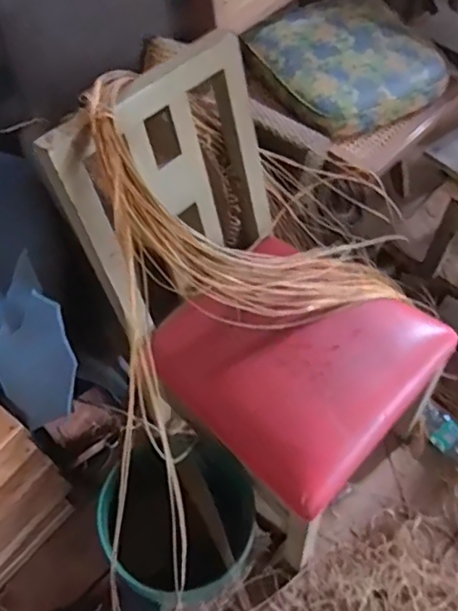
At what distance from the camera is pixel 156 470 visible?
112.2 centimetres

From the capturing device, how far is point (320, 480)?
0.956 meters

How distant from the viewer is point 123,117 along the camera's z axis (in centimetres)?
89.4

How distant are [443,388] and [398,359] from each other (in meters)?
0.558

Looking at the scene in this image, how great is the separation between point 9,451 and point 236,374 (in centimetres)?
45.6

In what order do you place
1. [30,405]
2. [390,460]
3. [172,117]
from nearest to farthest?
[172,117], [30,405], [390,460]

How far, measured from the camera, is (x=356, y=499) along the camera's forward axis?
1350mm

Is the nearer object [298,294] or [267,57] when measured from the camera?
[298,294]

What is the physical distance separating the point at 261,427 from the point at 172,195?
1.450 feet

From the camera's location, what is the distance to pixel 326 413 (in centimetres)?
99.8

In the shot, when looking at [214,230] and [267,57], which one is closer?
[214,230]

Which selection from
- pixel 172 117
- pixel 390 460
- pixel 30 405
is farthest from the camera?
pixel 390 460

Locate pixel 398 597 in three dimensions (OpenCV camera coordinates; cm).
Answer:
(35.5, 61.3, 119.1)

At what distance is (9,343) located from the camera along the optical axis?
1068mm

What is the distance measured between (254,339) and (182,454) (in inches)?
9.55

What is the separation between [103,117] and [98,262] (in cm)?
23.3

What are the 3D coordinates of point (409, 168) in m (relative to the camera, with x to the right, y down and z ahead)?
(0.571, -0.433, 1.850)

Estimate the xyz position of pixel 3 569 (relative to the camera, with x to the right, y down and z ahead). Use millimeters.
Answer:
(-467, 548, 1182)

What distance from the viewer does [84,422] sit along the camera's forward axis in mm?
1428

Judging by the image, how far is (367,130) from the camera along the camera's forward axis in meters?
1.378

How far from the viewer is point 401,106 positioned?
1.386 metres

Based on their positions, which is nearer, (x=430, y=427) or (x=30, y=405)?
(x=30, y=405)

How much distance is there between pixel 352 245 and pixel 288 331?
1.105 feet
